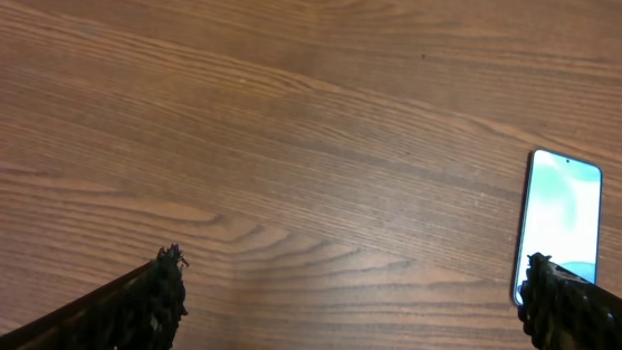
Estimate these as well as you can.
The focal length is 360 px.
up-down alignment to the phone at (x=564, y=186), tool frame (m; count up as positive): -0.123
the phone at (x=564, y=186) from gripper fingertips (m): 0.344
